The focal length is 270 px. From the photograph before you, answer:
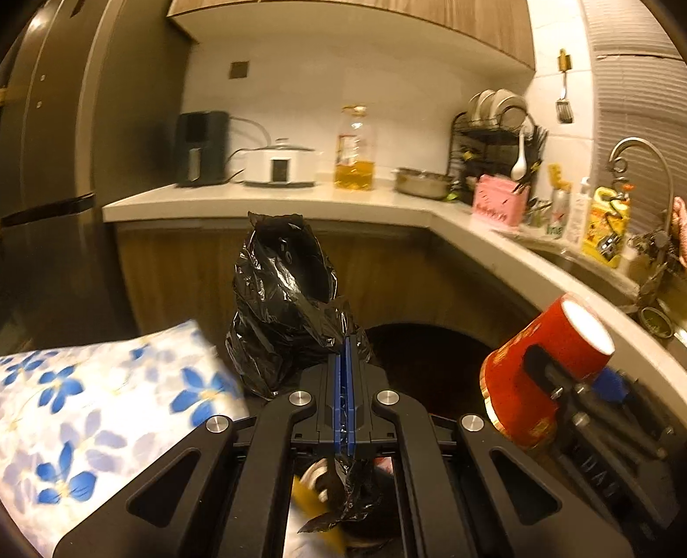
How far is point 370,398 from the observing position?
0.08 metres

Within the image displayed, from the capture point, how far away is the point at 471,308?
1.807 feet

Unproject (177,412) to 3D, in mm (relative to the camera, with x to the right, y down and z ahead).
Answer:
(-196, 158, 246)

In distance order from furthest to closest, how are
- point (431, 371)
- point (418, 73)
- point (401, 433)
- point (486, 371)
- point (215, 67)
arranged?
point (418, 73), point (215, 67), point (431, 371), point (486, 371), point (401, 433)

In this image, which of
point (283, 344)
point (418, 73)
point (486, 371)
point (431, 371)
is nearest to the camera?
point (283, 344)

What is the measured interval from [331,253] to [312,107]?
75.9 centimetres

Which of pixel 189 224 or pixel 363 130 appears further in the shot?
pixel 363 130

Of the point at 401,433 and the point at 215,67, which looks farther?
the point at 215,67

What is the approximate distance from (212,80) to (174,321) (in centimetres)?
107.3

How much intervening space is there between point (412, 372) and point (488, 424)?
0.31m

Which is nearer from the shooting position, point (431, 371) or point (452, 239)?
point (431, 371)

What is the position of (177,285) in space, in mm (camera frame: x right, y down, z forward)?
(-512, 20, 720)

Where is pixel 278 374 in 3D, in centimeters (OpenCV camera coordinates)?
(-3.1, 4.5, 12.1)

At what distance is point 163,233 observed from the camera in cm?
64.7

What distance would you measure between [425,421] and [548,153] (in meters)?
1.21

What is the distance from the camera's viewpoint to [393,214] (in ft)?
2.30

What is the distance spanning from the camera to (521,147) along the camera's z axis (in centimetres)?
74.3

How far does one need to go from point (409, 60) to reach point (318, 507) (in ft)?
5.24

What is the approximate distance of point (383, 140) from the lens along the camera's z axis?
113.8 centimetres

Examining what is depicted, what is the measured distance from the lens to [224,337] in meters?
0.82

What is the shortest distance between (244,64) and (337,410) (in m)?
1.38

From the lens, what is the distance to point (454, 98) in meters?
1.06

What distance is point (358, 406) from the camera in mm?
78
